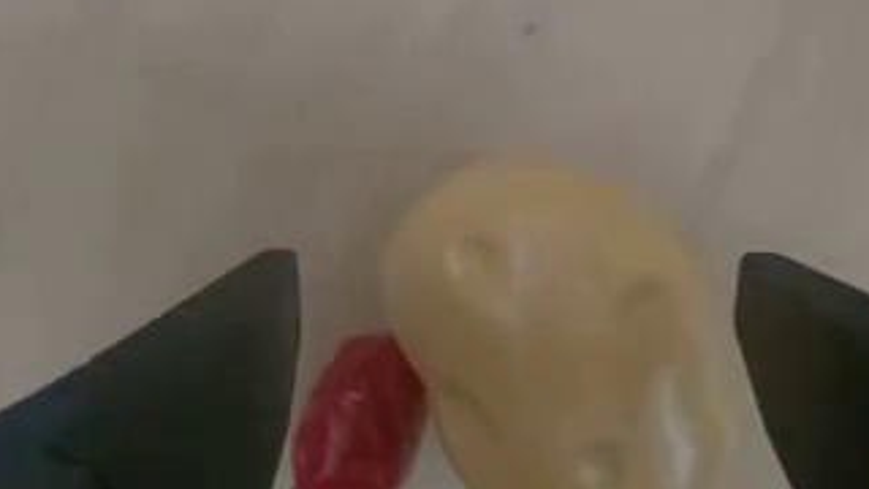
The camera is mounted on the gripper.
How does the arm need to move the fingertips, in the gripper frame, to reach the tan potato at pixel (x=563, y=362)?

Approximately 0.3in to the right, 0.4in down and 0.0in back.

